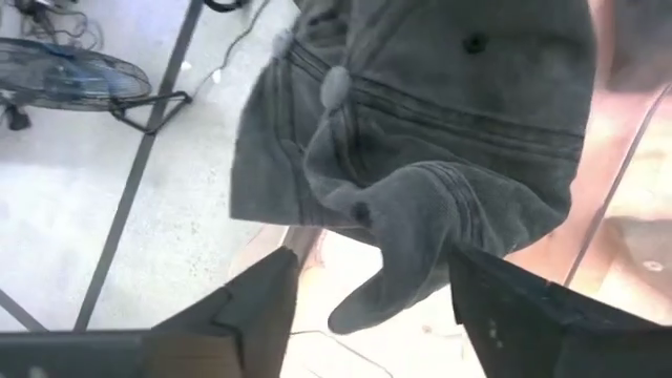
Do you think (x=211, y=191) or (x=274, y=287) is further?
(x=211, y=191)

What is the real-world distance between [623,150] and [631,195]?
0.03m

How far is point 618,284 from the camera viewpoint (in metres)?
0.22

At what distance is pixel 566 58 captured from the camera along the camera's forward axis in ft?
0.46

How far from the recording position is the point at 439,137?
5.69 inches

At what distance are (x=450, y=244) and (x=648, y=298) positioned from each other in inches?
8.11

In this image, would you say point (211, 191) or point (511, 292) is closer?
point (511, 292)

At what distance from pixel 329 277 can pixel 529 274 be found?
21.8 cm

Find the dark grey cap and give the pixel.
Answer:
(420, 126)

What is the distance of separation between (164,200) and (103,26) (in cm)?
79.1

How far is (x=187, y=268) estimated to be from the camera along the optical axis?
1188 millimetres

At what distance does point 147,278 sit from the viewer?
1250 mm

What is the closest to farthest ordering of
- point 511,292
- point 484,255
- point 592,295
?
point 511,292, point 484,255, point 592,295

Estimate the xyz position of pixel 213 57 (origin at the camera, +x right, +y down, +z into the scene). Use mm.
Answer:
(-441, -479, 1193)

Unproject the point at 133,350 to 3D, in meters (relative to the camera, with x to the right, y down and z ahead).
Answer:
(-0.022, 0.017, 0.036)

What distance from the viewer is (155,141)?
126.2cm

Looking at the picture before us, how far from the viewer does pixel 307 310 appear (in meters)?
0.29

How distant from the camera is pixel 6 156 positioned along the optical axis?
155.7 cm
